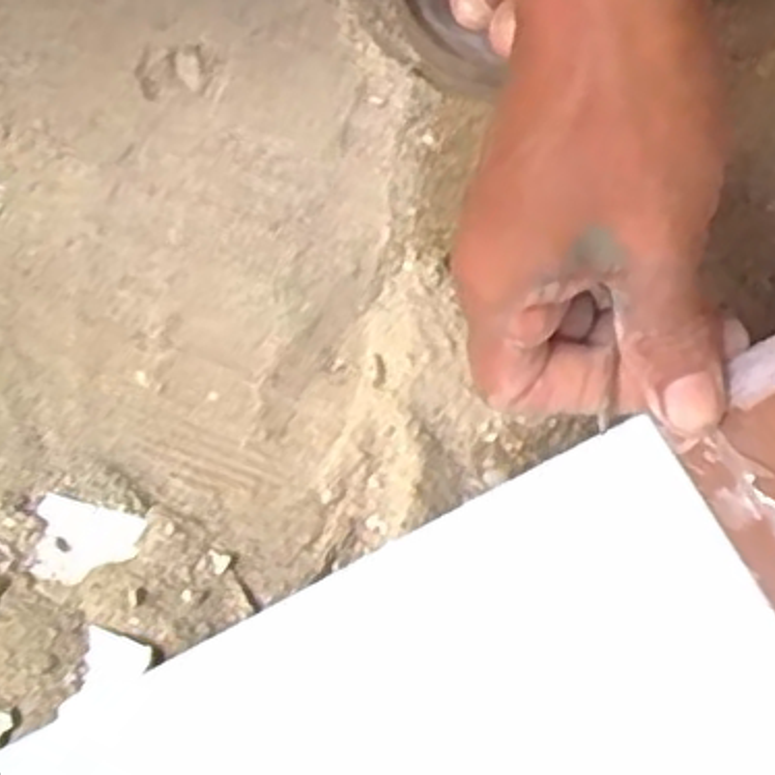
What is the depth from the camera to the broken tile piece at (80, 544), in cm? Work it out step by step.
Opposite edges: (35, 542), (140, 542)
Real size across the view ≈ 3.5 cm
Size in pixels = 140 - 35 = 105 px
Focal length ≈ 1170 px
Depth = focal length · real size / size in pixels = 1170 · 3.5 / 105 = 39.0 cm
